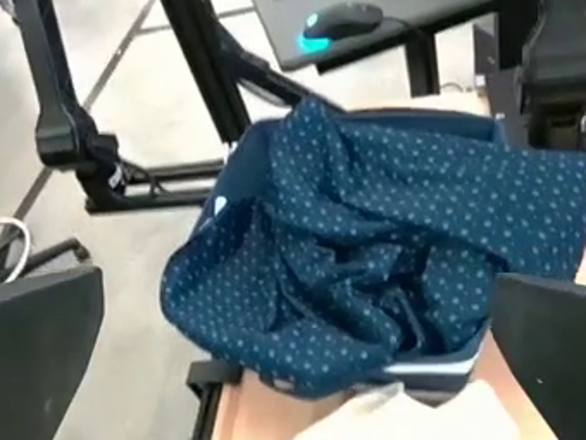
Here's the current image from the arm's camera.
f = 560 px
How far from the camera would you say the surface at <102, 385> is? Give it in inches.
The camera is 66.2 in from the surface at <102, 385>.
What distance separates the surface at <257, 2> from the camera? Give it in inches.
That's 41.4 in.
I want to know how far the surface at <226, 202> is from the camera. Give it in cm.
It's 58.4 cm away.
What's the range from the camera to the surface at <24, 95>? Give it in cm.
About 308.8 cm.
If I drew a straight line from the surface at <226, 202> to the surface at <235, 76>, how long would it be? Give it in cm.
Close to 15.0 cm.
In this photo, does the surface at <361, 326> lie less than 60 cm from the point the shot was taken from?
yep
